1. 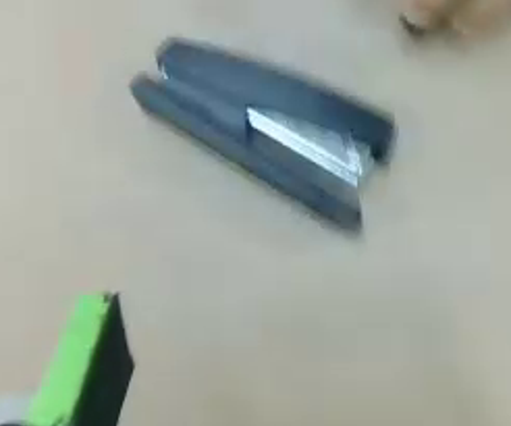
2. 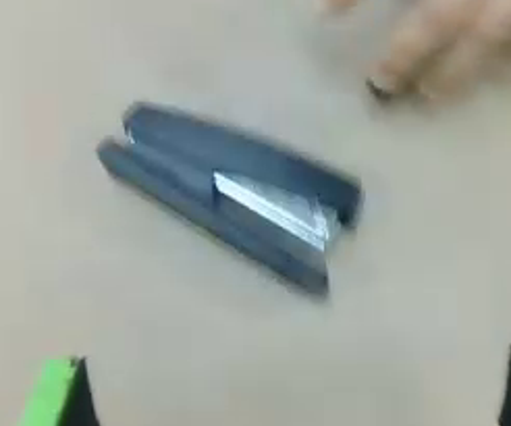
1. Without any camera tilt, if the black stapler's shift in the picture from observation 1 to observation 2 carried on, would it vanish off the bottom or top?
bottom
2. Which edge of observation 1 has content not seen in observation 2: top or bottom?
bottom
